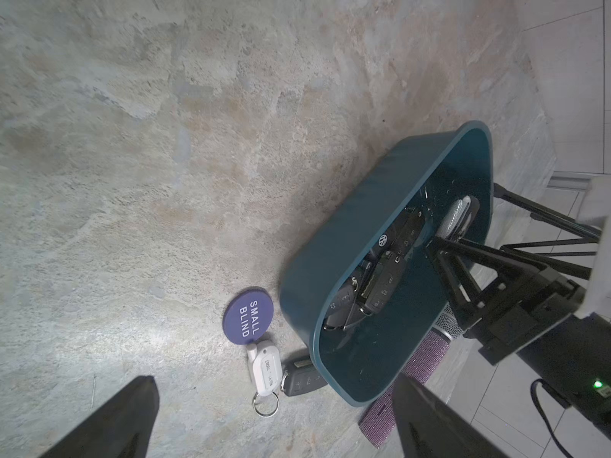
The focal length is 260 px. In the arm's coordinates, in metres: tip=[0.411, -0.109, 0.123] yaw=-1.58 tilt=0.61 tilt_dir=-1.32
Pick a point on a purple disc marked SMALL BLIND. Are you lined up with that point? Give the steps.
Purple disc marked SMALL BLIND: pixel (248, 319)
Where the gripper would land if it went straight down: (190, 273)
Gap right in the image ~ 0.042 m
Gap up in the image ~ -0.050 m
Image right, in the arm's axes = (cos(yaw), sin(yaw)) = (cos(-1.58), sin(-1.58)) = (-0.009, -1.000)
Image up, in the arm's axes = (-sin(yaw), cos(yaw)) = (1.000, -0.009)
Move = gap right * image right + gap up * image up = 0.042 * (-0.009, -1.000) + (-0.050) * (1.000, -0.009) = (-0.050, -0.042) m
Target = tip + move = (0.411, -0.109) + (-0.050, -0.042) = (0.361, -0.151) m
Distance to move = sqrt((-0.050)**2 + (-0.042)**2) = 0.065 m
Lined up (within 0.02 m)? 0.065 >= 0.02, so no
